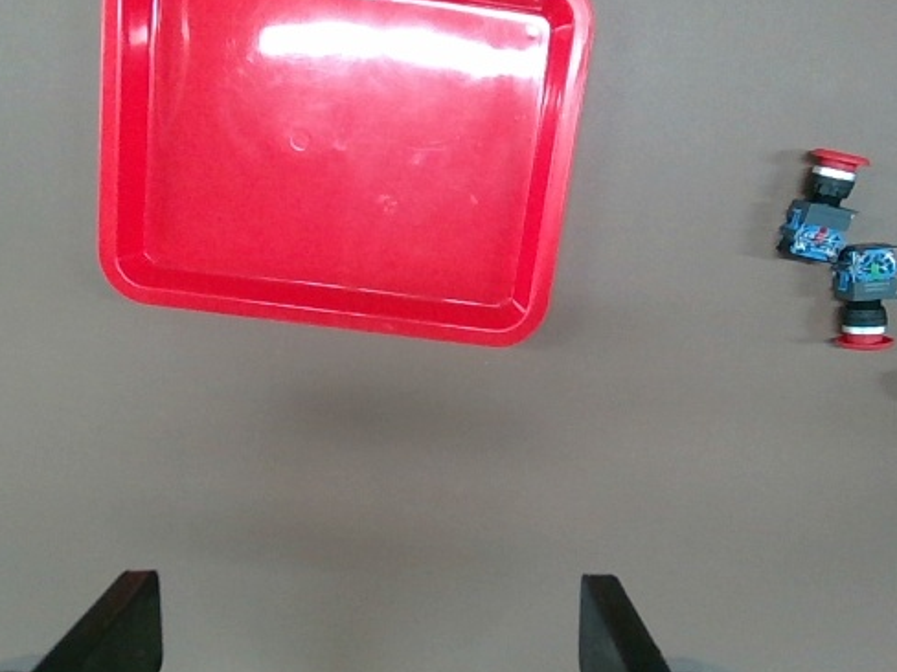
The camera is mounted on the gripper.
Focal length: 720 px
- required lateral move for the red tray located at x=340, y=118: Left
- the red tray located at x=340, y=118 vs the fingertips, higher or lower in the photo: Higher
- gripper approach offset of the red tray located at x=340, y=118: 37.6 cm
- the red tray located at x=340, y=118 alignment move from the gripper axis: 4.7 cm left, 17.8 cm up
